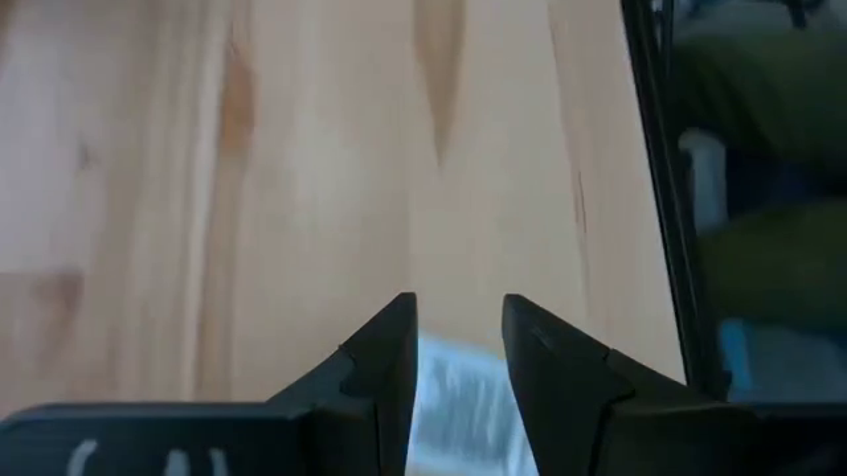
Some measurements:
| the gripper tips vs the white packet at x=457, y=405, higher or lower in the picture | higher |
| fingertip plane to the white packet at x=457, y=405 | 46 millimetres |
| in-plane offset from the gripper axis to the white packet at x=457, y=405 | right: 2 millimetres, then down: 67 millimetres |
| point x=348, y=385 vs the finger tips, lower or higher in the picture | lower |
